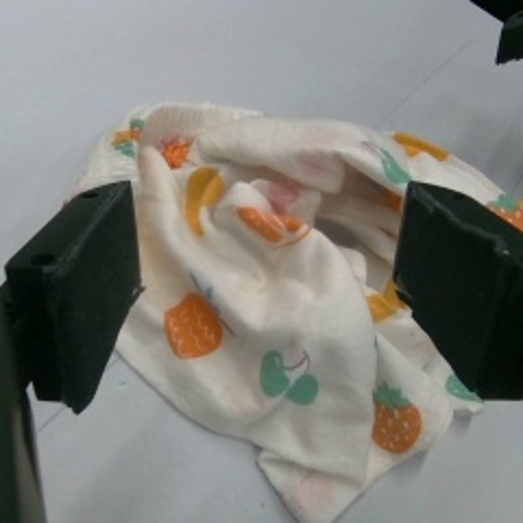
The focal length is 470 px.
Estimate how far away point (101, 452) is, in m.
0.166
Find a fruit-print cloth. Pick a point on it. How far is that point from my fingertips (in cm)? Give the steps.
Where the fingertips would meet: at (253, 240), depth ≈ 10.8 cm
Fruit-print cloth: at (273, 338), depth ≈ 16.7 cm
Ahead = object depth - fingertip depth = 16.7 - 10.8 = 5.9 cm
Right of the fingertips ≈ 1.0 cm
Down from the fingertips ≈ 3.2 cm
Distance = sqrt(ahead^2 + right^2 + down^2) = sqrt(5.9^2 + 1.0^2 + 3.2^2) = 6.8 cm
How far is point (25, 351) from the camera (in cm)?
7.9
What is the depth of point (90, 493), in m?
0.159
